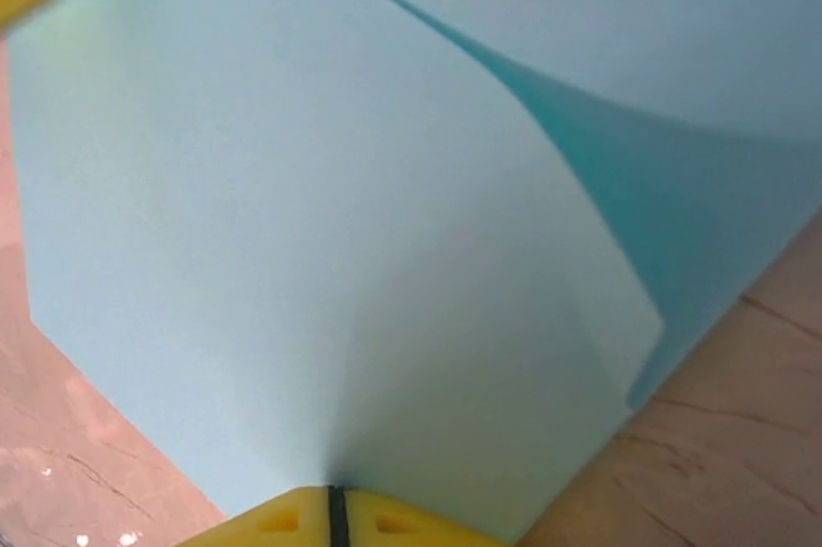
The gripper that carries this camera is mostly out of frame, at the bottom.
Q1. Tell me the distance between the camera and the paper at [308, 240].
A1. ~7.5 centimeters

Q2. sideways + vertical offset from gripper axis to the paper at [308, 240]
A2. left 0.4 centimeters and up 4.3 centimeters

